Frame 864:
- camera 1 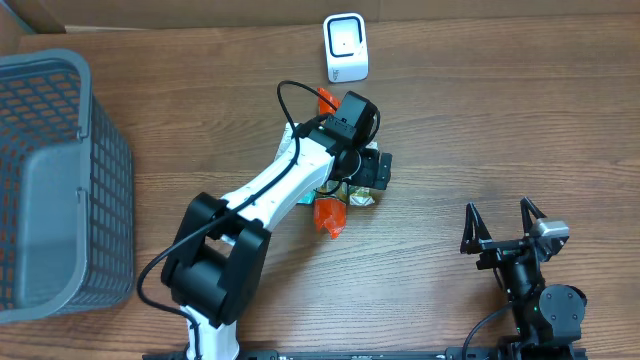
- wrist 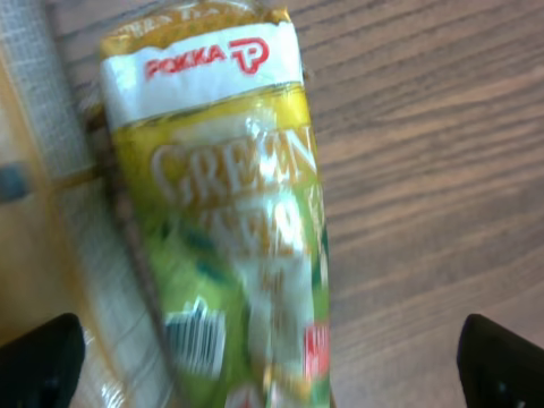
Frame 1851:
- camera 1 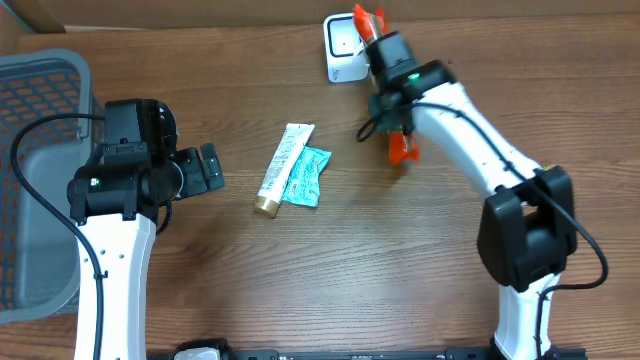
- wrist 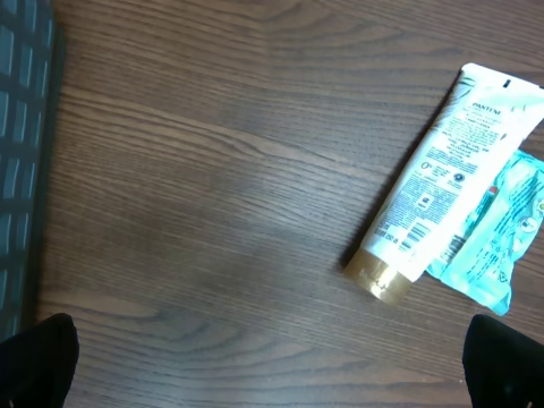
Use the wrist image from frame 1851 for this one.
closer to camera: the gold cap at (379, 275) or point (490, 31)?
The gold cap at (379, 275)
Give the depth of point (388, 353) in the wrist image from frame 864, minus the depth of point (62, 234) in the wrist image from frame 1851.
-125 millimetres
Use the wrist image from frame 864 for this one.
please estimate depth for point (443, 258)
About 176 millimetres
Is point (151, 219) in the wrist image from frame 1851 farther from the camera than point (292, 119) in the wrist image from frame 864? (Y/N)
Y
